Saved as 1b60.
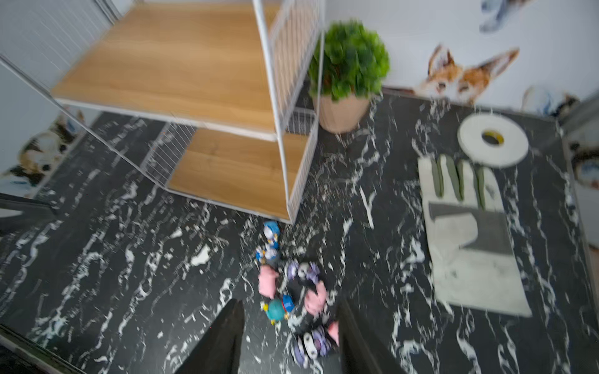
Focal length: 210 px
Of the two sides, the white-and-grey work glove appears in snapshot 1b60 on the right.
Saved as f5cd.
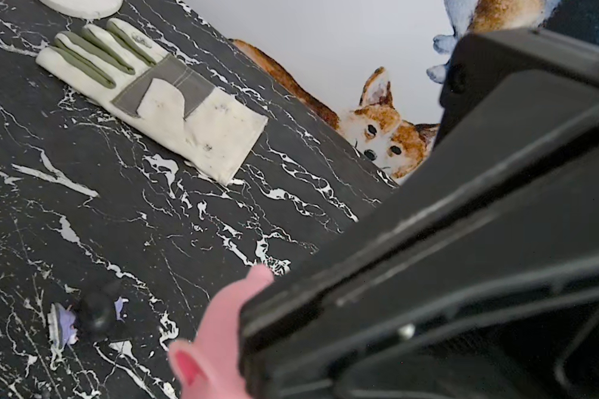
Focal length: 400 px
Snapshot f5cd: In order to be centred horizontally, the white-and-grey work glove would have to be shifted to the right.
